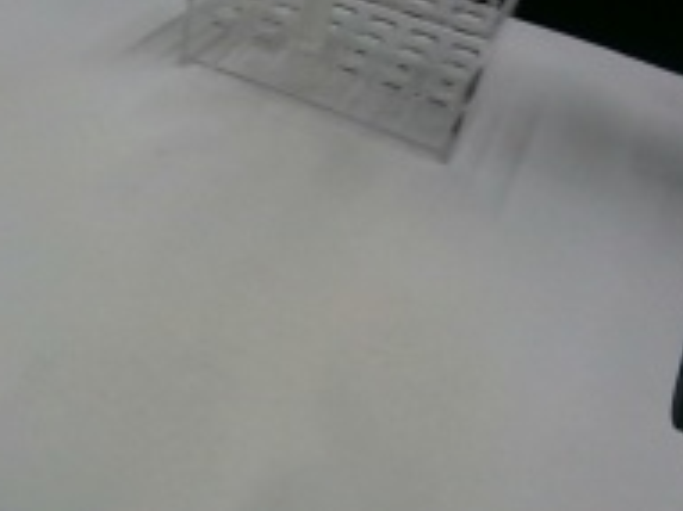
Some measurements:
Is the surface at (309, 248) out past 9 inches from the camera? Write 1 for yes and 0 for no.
1
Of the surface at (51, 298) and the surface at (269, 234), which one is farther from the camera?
The surface at (269, 234) is further.
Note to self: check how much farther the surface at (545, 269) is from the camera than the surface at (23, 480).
The gap is 5.5 inches.
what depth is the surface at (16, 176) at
Depth: 12.3 inches.
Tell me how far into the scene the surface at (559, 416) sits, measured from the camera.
It's about 11.3 inches away.
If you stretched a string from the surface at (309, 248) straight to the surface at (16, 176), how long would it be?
Straight line: 5.0 inches.
